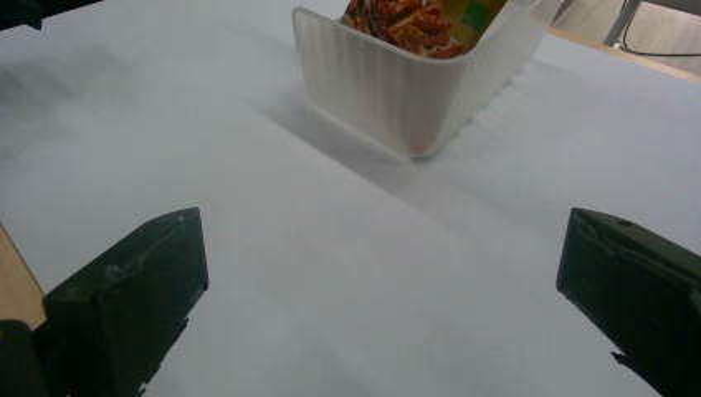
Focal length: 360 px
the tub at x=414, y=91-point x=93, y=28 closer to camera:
the tub at x=414, y=91
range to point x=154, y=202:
25.5cm
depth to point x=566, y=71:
35.3cm
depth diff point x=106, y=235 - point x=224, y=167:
-3.6cm
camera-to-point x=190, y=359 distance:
19.1cm
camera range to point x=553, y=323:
20.3cm
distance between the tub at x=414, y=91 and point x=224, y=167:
15.2cm
